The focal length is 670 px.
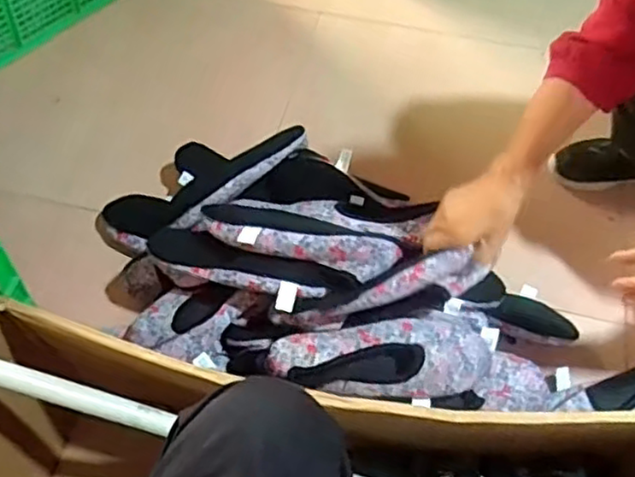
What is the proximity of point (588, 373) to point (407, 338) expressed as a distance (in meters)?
0.33

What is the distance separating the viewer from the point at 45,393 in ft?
2.21

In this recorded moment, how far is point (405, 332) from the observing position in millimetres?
804

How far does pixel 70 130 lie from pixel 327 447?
915 mm

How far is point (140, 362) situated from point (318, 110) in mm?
726

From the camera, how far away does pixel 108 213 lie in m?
1.04

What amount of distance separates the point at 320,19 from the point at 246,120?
31.7 cm

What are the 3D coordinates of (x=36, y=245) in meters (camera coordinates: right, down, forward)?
(-0.486, 0.013, 1.155)

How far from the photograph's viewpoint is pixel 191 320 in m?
0.88

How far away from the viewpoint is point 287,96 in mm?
1264

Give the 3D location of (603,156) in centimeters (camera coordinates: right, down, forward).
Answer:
(49.2, -14.0, 117.1)

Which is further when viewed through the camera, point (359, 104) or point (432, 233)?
point (359, 104)

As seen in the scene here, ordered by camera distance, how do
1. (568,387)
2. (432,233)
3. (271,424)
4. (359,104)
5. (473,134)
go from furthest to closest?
(359,104), (473,134), (568,387), (432,233), (271,424)

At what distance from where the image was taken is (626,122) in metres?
1.14

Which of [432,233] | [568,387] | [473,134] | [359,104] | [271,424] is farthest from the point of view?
[359,104]

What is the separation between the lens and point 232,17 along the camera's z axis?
1.34 m

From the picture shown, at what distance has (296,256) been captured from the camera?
2.720ft

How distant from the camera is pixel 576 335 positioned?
966 mm

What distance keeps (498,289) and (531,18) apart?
79.0 centimetres

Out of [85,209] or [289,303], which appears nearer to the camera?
[289,303]

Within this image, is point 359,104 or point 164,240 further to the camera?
point 359,104

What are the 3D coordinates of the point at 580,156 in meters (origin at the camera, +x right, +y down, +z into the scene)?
(0.457, -0.143, 1.182)

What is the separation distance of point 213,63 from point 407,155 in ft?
1.42
